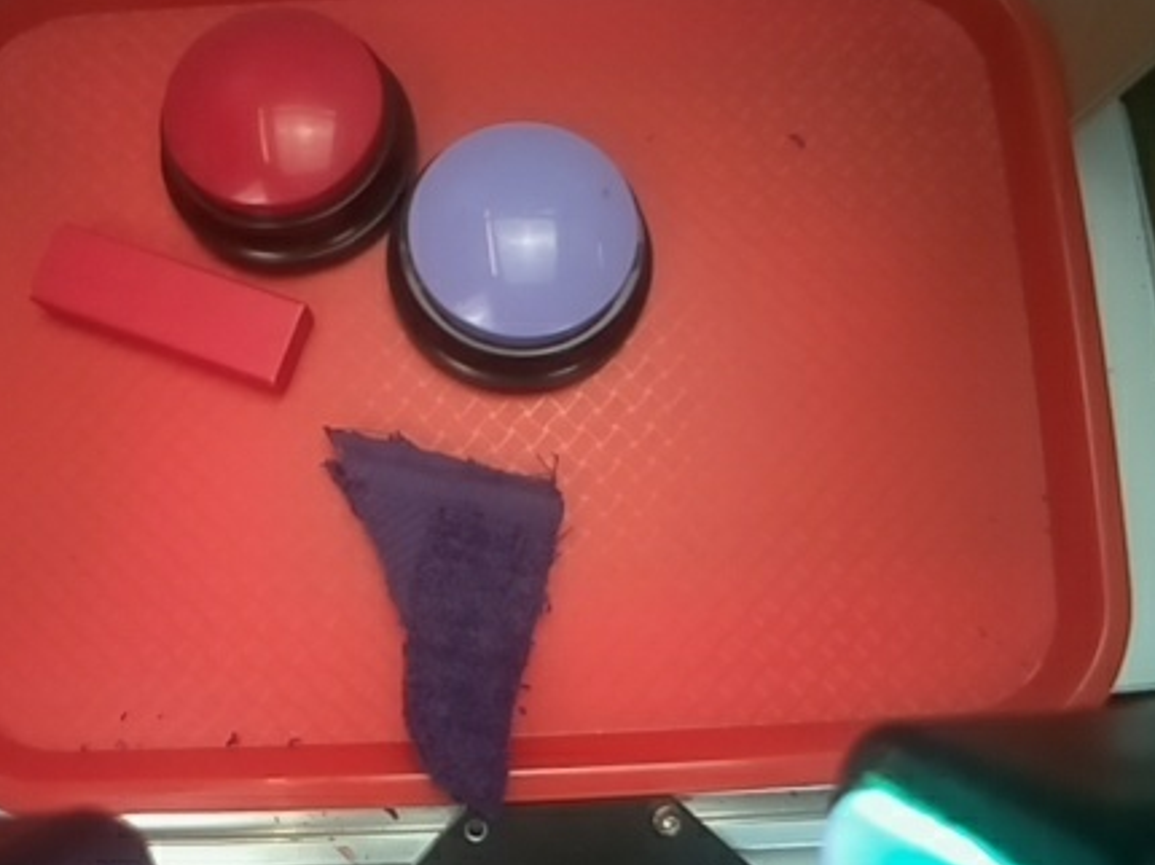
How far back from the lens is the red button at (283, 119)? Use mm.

Its depth is about 274 mm.

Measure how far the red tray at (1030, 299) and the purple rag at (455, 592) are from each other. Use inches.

My estimate is 9.0 in.

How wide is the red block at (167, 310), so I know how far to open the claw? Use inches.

1.2 in, roughly.

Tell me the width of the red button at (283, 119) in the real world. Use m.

roughly 0.077 m

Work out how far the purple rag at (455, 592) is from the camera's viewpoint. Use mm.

The purple rag at (455, 592) sits about 279 mm away.

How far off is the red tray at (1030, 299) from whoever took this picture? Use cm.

Approximately 30.8 cm.

